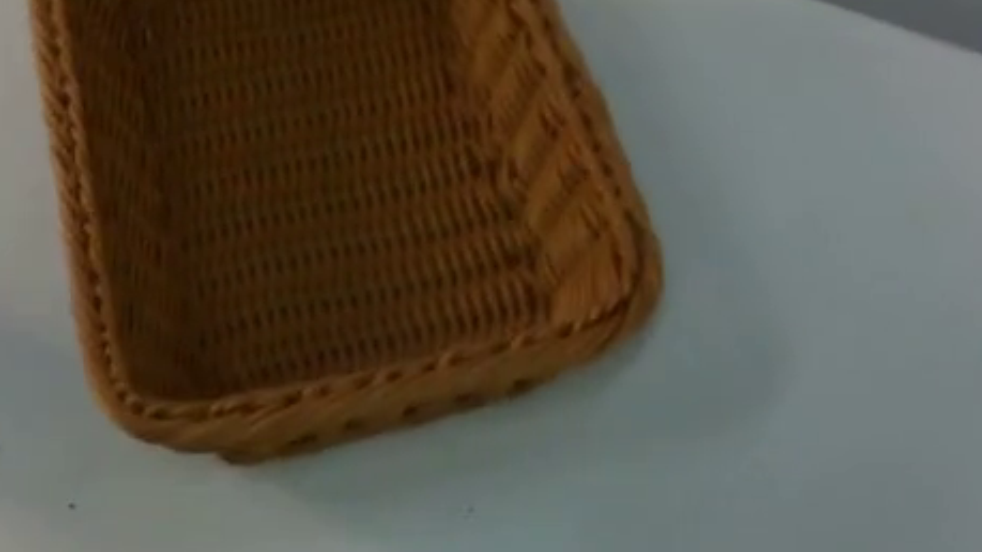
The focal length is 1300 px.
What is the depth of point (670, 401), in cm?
48.3
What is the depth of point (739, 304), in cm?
50.1
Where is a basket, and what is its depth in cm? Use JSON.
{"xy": [351, 206], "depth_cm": 52.5}
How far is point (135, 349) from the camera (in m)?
0.448
